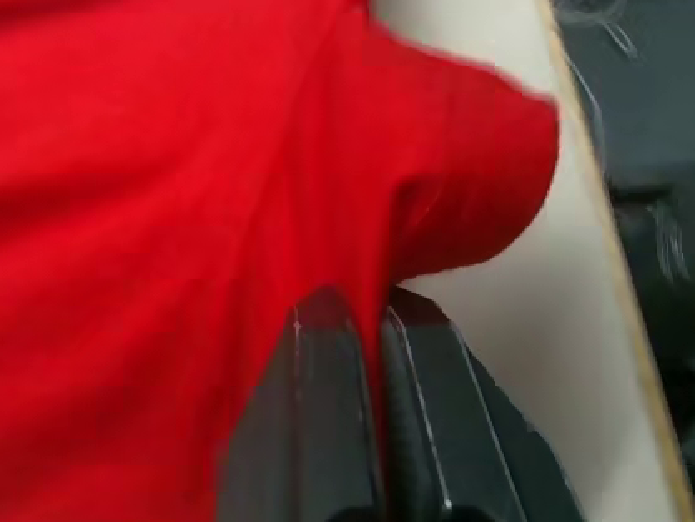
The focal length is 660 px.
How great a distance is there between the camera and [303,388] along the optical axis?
6.7 cm

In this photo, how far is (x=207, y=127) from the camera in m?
0.178

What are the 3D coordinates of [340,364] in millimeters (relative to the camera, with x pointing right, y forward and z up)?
(-1, 70, -11)

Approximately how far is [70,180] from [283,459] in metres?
0.145

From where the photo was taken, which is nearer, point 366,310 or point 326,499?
point 326,499

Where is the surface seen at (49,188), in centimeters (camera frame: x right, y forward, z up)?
(-8.6, 18.1, 2.1)

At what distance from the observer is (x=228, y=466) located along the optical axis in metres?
0.064

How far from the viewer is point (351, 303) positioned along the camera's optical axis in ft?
0.266

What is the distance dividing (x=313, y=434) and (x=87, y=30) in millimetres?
203

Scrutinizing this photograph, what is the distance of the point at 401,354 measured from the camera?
7.3 centimetres

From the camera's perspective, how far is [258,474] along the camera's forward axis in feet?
0.203

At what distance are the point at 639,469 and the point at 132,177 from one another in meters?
0.142

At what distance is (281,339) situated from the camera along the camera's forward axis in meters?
0.075

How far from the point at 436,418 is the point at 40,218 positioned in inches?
5.97

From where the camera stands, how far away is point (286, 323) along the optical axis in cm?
7.7

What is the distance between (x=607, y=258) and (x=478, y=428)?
0.112 m

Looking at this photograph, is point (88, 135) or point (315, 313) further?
point (88, 135)

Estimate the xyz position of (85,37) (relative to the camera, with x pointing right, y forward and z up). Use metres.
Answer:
(-0.091, 0.217, 0.077)

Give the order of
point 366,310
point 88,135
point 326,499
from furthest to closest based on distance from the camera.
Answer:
point 88,135 → point 366,310 → point 326,499

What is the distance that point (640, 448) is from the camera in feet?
0.475

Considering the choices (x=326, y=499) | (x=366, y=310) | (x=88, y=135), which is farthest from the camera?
(x=88, y=135)
